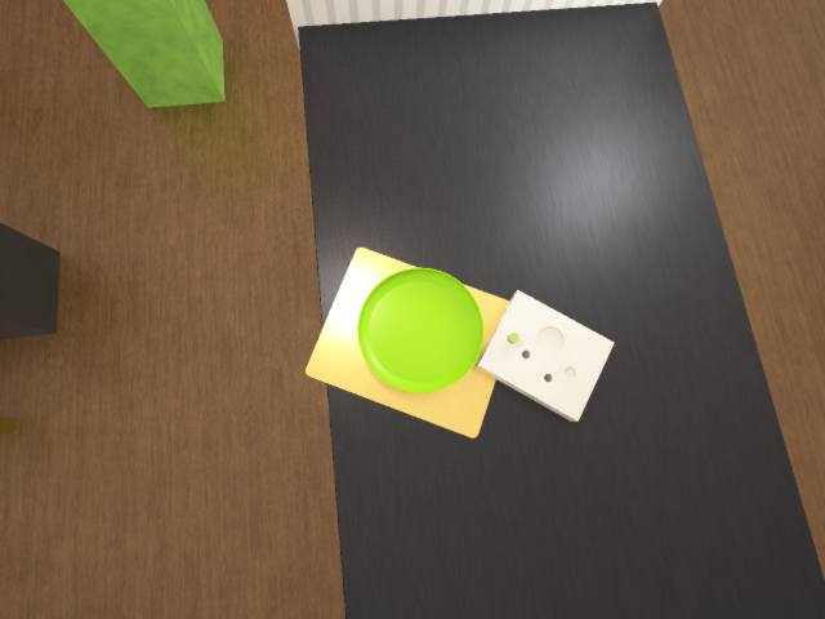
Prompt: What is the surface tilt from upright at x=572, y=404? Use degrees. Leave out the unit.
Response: 90

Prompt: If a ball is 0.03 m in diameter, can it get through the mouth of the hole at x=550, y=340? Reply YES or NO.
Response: YES.

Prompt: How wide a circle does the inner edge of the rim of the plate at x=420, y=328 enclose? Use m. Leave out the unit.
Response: 0.23

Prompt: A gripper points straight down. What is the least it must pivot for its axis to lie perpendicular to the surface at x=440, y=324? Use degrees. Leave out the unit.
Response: 0

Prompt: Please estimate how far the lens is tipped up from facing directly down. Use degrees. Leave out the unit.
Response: 13

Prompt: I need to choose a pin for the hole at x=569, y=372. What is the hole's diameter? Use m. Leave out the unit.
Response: 0.02

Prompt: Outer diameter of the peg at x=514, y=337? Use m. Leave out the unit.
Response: 0.02

